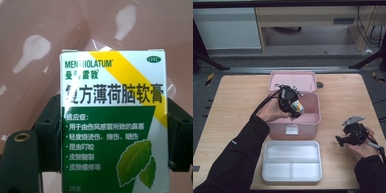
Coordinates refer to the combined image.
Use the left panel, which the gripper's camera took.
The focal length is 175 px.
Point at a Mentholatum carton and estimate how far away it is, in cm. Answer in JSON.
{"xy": [114, 121], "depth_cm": 8.1}
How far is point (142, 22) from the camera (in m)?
0.167
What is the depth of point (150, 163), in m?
0.079
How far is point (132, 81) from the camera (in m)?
0.082
